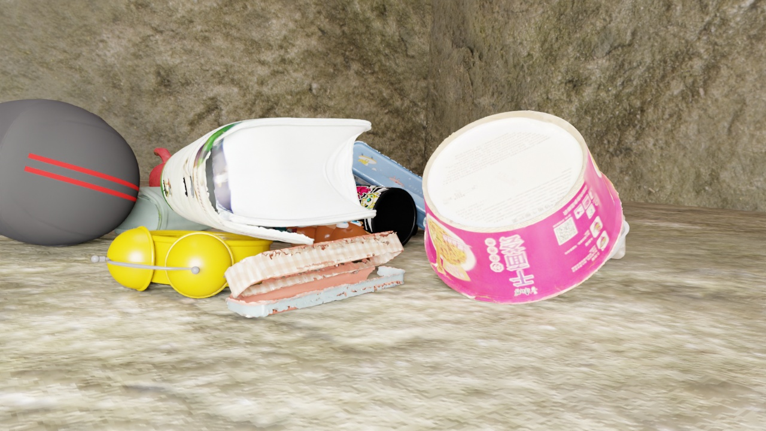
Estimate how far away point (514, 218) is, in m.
0.439
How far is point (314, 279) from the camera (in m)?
0.429
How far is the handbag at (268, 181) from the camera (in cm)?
47.1
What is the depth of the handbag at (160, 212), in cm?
79.0
